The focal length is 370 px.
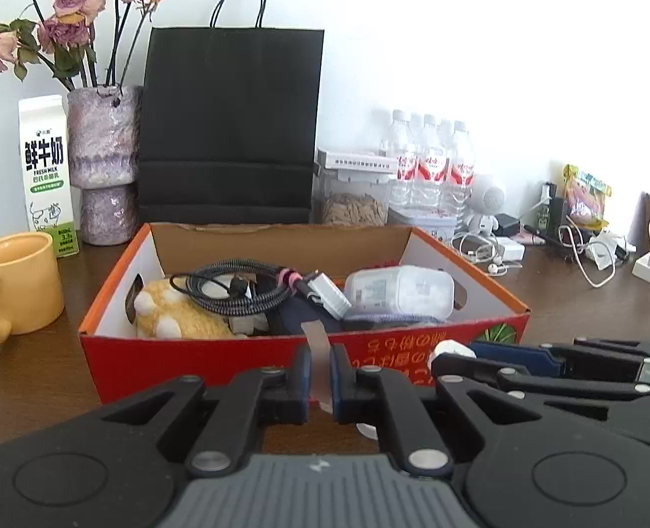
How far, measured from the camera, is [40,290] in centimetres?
27.8

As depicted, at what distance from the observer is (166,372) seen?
20.3 centimetres

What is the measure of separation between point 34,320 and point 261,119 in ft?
1.24

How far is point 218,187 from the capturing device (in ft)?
1.65

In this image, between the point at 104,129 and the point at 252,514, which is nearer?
the point at 252,514

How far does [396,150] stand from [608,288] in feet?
1.50

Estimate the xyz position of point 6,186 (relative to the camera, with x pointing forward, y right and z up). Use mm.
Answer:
(497, -602, 146)

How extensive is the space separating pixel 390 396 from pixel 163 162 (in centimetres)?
49.0

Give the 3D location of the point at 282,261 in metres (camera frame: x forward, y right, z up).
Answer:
(0.437, -0.050, 0.003)

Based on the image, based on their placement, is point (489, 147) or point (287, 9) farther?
point (489, 147)

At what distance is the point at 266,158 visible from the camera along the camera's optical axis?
498 millimetres

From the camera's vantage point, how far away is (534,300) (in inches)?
17.85

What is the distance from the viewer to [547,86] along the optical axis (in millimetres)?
653

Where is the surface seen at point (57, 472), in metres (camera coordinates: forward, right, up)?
(0.045, -0.047, -0.037)

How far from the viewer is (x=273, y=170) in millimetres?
505

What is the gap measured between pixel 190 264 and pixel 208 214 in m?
0.12

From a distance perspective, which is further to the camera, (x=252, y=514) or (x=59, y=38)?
(x=59, y=38)

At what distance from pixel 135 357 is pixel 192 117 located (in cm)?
37.7

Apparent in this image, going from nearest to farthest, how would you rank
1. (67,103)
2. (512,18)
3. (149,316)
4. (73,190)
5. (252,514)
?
(252,514), (149,316), (67,103), (73,190), (512,18)

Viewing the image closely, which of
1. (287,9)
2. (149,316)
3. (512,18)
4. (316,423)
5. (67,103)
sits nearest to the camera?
(316,423)

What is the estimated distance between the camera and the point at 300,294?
30.3 centimetres

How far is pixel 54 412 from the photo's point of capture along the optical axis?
20.1 cm

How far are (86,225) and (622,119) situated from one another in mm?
1269
